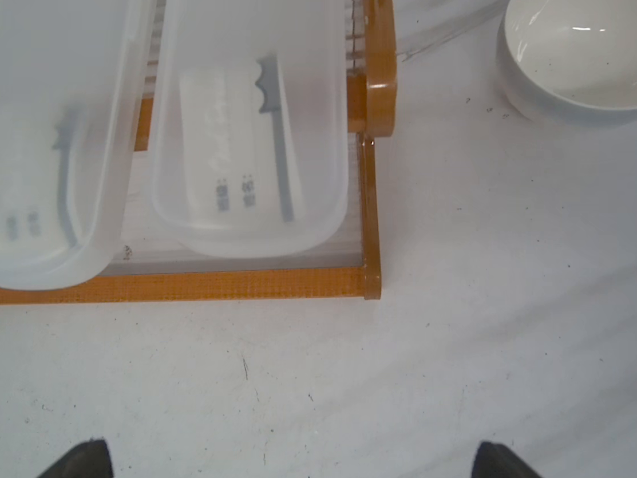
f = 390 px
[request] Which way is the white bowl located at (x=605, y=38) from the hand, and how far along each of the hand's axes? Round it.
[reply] 0.23 m right; 0.09 m up; 0.26 m forward
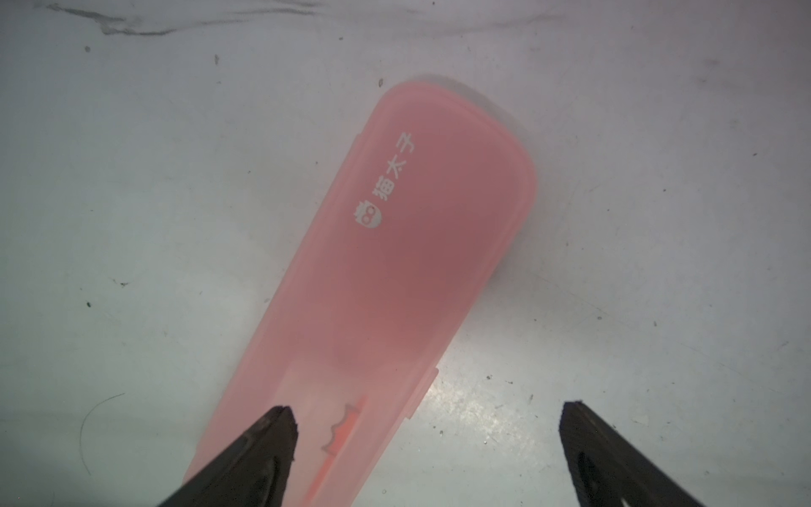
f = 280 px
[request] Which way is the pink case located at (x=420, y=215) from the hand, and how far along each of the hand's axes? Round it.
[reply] 0.00 m right; 0.05 m up; 0.06 m forward
